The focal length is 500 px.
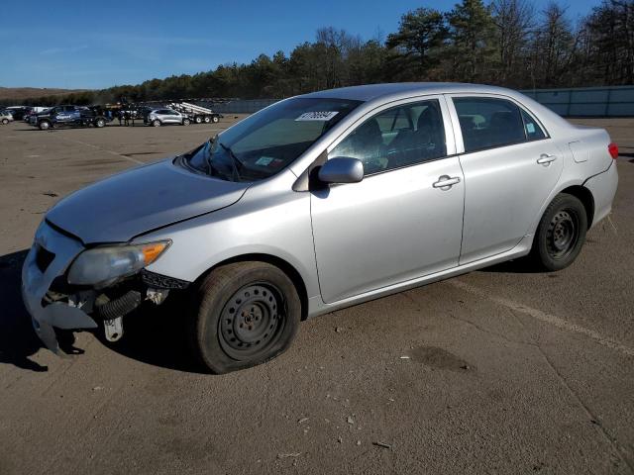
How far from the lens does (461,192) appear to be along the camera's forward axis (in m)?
3.60

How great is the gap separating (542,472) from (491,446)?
240 millimetres

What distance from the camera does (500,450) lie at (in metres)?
2.39

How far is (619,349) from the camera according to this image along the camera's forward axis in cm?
325

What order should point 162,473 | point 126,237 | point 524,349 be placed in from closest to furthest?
1. point 162,473
2. point 126,237
3. point 524,349

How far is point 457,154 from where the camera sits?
12.0ft

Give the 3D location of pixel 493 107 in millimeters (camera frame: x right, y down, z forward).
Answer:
(1430, -1053, 4078)

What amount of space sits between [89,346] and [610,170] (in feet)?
15.0

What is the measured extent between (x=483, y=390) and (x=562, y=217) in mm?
2167

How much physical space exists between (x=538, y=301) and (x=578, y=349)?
77 centimetres

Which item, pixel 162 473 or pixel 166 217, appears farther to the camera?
pixel 166 217

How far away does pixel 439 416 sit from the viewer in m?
2.66

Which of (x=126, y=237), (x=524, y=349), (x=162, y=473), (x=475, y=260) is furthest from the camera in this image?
(x=475, y=260)

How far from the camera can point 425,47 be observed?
207ft

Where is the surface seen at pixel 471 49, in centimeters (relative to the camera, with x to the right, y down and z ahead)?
(1846, -2250, 6044)

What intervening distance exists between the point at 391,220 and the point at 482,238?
931mm

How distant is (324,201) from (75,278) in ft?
4.80

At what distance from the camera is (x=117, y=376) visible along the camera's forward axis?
3082 millimetres

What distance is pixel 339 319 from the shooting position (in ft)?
12.5

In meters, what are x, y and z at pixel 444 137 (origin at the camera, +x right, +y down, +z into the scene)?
(0.93, -0.73, 3.67)

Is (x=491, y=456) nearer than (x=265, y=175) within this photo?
Yes

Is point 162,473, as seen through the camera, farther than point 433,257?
No

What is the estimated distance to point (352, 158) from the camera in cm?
307
